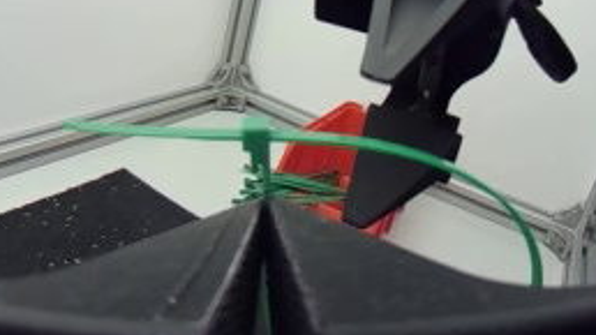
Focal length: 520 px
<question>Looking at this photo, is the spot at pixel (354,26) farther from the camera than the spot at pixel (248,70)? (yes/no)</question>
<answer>No</answer>
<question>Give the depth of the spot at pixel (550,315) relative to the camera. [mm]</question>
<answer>43 mm</answer>
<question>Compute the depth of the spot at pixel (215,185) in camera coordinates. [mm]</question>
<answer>737 mm</answer>
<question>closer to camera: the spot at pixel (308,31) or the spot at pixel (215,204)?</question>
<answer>The spot at pixel (215,204)</answer>
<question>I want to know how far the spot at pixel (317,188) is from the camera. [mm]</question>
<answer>666 mm</answer>
